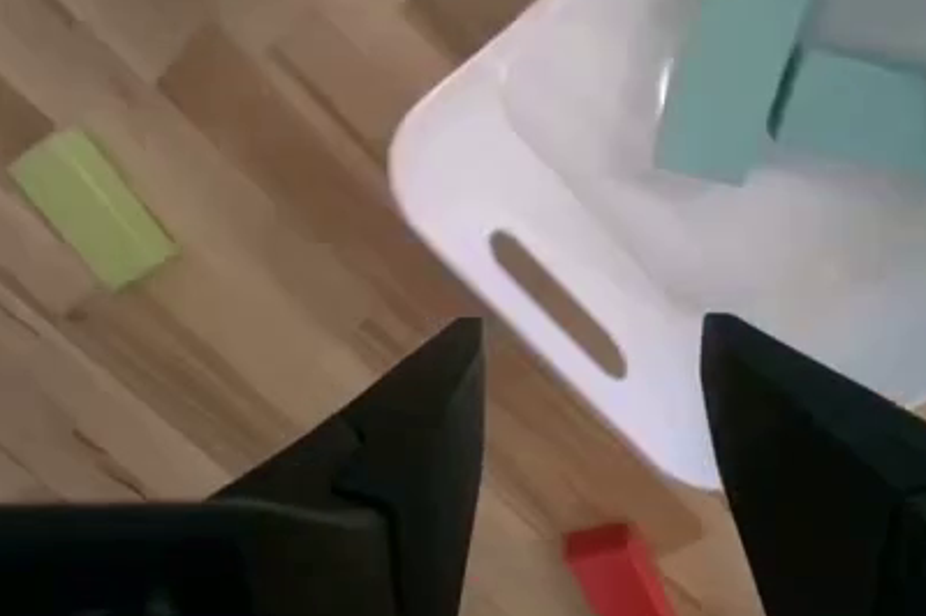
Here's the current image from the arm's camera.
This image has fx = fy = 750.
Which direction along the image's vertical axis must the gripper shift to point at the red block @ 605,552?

Down

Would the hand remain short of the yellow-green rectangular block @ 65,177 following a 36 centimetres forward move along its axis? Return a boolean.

False

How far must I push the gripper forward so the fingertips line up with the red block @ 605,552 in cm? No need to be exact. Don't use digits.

Sixteen centimetres

